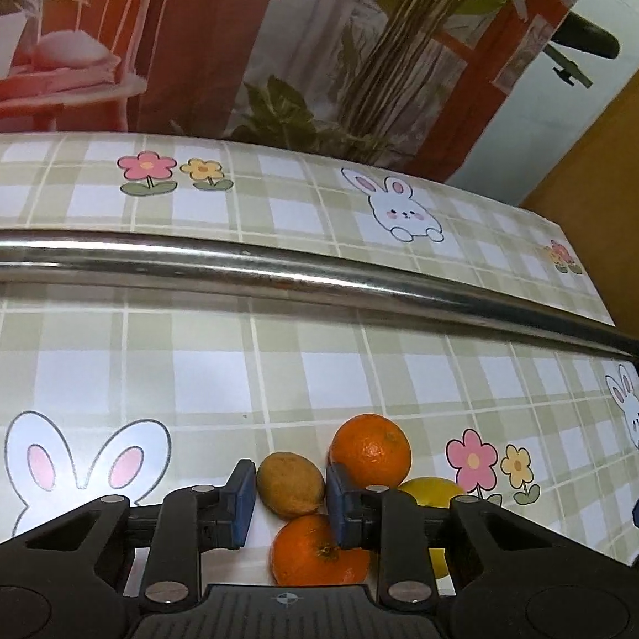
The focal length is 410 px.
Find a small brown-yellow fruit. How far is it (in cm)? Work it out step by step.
Location: (291, 484)
Edge pixels: (290, 452), (290, 519)
Apparent size = 519 - 452 = 67 px
Real size ~ 2.7 cm
Distance = focal length * real size / apparent size = 410 * 2.7 / 67 = 16.5 cm
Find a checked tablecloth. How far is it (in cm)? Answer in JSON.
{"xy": [75, 342], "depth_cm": 17.4}
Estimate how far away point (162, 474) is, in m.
0.163
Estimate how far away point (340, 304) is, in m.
0.224
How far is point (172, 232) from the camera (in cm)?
22.3
